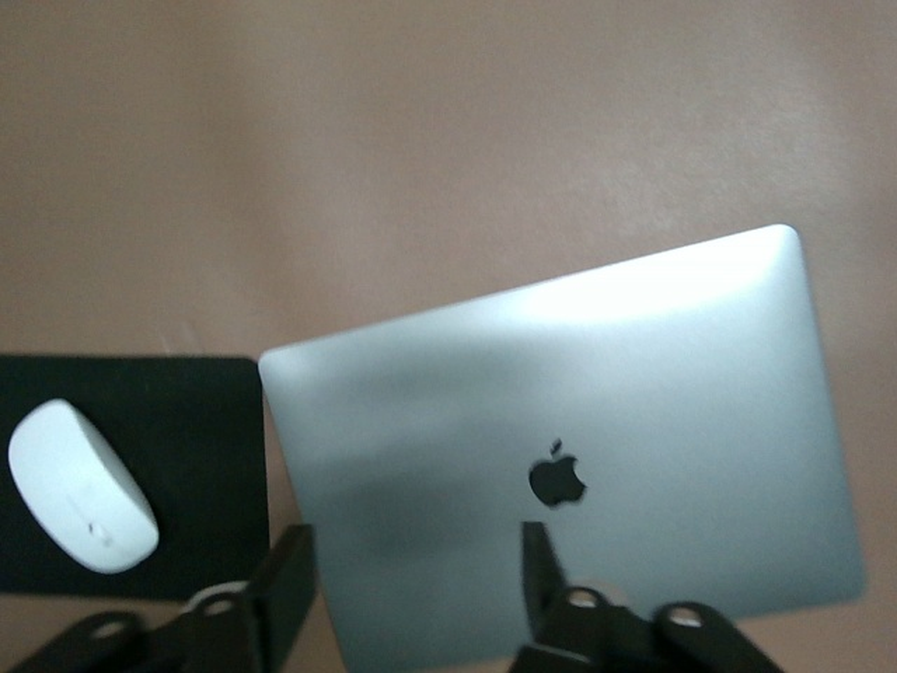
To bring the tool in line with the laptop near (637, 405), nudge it right.
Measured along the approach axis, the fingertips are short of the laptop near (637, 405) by 14.0 cm.
